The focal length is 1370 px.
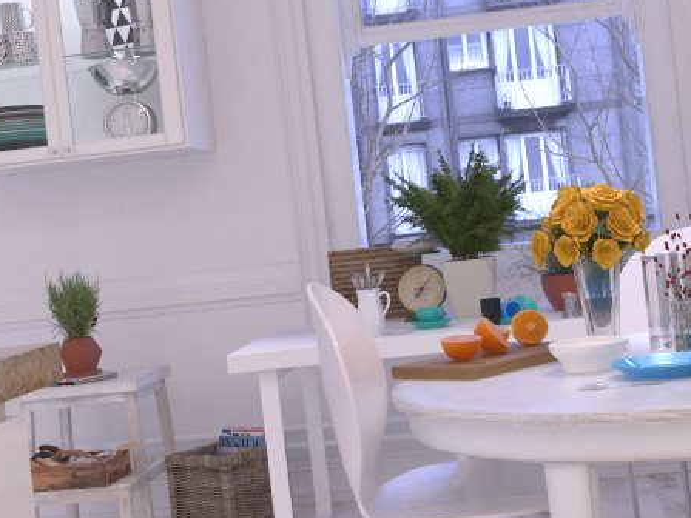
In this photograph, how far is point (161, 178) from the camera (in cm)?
478

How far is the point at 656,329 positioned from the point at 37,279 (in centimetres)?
276

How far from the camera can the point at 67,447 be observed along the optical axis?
4627 millimetres

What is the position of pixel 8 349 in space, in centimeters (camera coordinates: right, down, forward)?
(-39, 10, 159)

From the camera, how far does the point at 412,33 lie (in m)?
4.77

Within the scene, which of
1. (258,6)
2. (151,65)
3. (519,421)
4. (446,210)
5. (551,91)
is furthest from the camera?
(551,91)

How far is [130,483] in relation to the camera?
4.03 metres

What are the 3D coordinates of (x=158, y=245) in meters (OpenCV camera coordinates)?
(-0.65, -0.05, 4.79)

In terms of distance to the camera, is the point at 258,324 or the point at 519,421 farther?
the point at 258,324

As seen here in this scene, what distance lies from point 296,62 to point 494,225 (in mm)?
1045

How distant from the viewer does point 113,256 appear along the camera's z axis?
4.81 meters

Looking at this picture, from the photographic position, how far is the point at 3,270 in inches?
192

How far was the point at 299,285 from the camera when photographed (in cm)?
470

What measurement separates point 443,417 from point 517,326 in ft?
2.10

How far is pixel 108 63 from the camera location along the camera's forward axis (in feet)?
14.4

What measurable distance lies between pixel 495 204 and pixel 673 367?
1.86m

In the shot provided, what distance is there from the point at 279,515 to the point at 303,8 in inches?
71.7

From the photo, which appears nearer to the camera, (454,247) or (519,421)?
(519,421)

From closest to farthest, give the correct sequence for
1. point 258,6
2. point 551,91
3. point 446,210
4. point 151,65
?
point 446,210 < point 151,65 < point 258,6 < point 551,91

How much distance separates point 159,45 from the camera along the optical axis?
171 inches

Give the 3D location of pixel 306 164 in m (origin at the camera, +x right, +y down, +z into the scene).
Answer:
(-0.13, -0.33, 4.70)

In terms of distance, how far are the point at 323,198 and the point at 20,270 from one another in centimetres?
110
